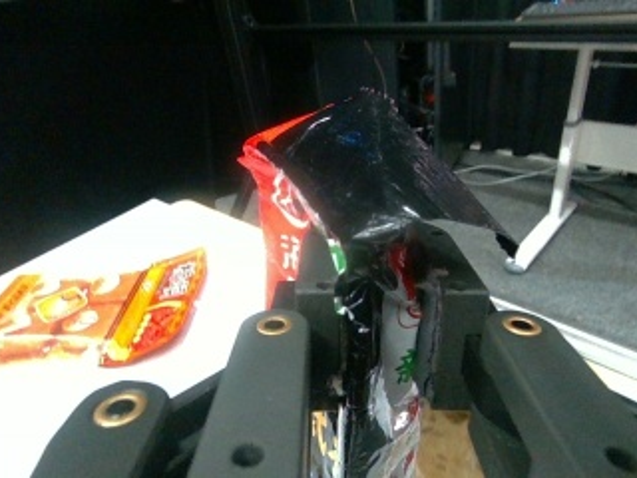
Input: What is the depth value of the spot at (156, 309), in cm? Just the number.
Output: 51.1
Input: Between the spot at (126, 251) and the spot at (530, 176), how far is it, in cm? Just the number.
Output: 182.0
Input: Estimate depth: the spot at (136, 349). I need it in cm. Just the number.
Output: 46.2
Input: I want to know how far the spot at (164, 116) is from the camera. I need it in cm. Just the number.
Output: 145.2
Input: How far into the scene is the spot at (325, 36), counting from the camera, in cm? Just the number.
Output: 120.0
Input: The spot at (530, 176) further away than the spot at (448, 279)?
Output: yes
